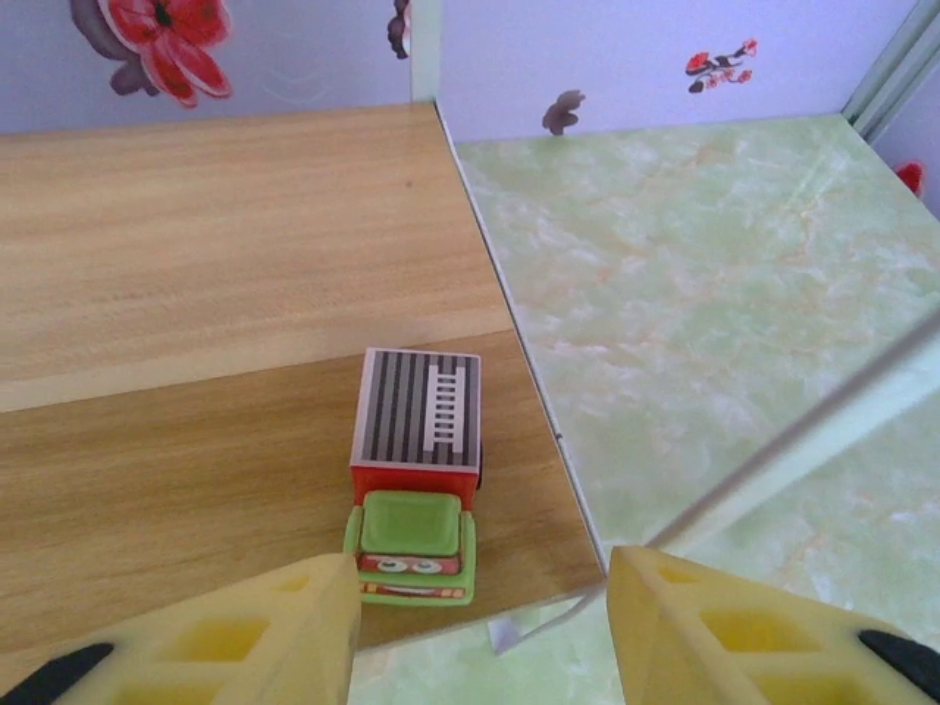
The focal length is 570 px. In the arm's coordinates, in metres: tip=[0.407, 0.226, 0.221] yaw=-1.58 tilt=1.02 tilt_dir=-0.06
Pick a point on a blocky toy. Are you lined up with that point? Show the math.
Blocky toy: at (416, 463)
Going straight down, the gripper lands at: (469, 624)
Offset right in the image ≈ -0.012 m
Offset up in the image ≈ 0.025 m
Image right, in the arm's axes = (cos(yaw), sin(yaw)) = (cos(-1.58), sin(-1.58)) = (-0.009, -1.000)
Image up, in the arm's axes = (-sin(yaw), cos(yaw)) = (1.000, -0.009)
Move = offset right × image right + offset up × image up = -0.012 × (-0.009, -1.000) + 0.025 × (1.000, -0.009) = (0.025, 0.012) m
New position = tip + move = (0.407, 0.226) + (0.025, 0.012) = (0.432, 0.238) m
Distance to move = √(0.025² + 0.012²) = 0.028 m
Lined up (within 0.02 m)? 0.028 ≥ 0.02, so no
